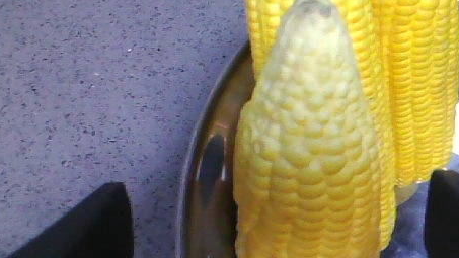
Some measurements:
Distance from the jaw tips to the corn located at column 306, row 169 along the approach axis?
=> 0.7 cm.
